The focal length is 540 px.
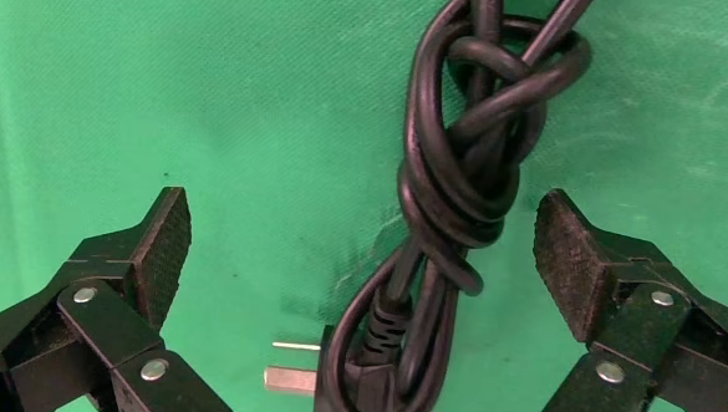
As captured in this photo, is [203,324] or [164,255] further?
[203,324]

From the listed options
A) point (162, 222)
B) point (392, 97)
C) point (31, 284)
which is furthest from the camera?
point (31, 284)

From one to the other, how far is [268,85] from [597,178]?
112 millimetres

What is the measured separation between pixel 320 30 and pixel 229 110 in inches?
1.72

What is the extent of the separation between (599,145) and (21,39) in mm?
205

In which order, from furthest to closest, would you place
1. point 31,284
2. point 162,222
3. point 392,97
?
point 31,284, point 392,97, point 162,222

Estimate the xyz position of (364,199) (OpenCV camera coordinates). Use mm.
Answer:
(0, -2, 193)

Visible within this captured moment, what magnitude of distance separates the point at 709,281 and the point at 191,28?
0.629 ft

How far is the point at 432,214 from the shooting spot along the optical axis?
150mm

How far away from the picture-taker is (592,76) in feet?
0.54

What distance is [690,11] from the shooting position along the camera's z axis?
0.15m

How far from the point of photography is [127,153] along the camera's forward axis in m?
0.20

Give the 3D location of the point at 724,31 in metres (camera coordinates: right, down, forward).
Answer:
(0.100, -0.049, 0.154)

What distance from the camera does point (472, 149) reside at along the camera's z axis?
14.7 centimetres

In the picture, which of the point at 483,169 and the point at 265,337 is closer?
the point at 483,169

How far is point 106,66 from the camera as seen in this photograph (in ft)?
0.62

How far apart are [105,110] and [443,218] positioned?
5.25 inches

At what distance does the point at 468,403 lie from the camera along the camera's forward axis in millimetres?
222

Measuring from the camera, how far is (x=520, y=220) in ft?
0.61

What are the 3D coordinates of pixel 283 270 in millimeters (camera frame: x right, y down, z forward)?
(-32, 25, 211)

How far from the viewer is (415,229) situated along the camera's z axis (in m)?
0.15

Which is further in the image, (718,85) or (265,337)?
(265,337)

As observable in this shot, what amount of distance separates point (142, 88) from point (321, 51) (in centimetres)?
6.9
